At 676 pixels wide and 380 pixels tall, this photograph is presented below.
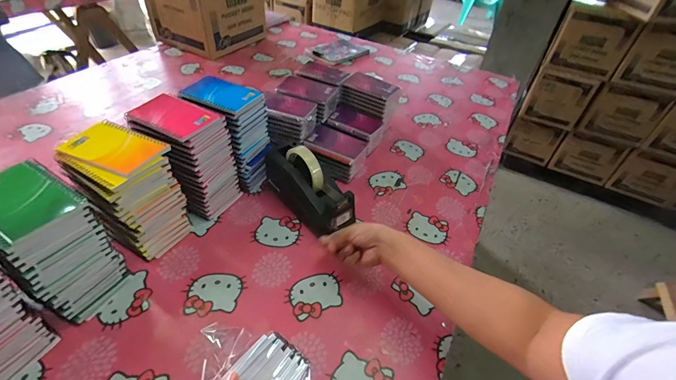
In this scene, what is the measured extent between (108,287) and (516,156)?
227.9 centimetres

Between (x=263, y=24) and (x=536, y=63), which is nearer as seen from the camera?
(x=263, y=24)

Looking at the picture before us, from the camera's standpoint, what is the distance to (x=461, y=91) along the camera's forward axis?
1132mm

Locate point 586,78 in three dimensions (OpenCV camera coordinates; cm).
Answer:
(126.8, -57.0, 168.5)

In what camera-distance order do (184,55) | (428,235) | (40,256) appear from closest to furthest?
(40,256) < (428,235) < (184,55)

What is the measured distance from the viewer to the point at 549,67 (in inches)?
66.01

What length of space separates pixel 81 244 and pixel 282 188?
32.3 cm

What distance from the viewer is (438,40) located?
97.23 inches

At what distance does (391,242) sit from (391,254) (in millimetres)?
17

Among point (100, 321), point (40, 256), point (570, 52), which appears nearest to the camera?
point (40, 256)

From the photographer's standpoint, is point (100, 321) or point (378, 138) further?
point (378, 138)

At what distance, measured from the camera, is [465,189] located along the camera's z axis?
2.454 feet

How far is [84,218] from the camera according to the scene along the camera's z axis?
1.361 feet

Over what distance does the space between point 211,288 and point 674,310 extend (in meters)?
1.830

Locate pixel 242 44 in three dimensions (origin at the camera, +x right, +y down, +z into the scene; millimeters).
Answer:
(-354, -543, 1226)

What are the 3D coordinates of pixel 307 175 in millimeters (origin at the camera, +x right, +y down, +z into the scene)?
(-57, -26, 605)

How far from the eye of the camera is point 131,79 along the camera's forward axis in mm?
1004

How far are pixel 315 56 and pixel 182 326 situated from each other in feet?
3.385

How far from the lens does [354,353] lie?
1.547 feet

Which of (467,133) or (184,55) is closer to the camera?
(467,133)

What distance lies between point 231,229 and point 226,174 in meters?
0.105

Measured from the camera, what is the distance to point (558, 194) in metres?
2.016

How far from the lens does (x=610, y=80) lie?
1.626m
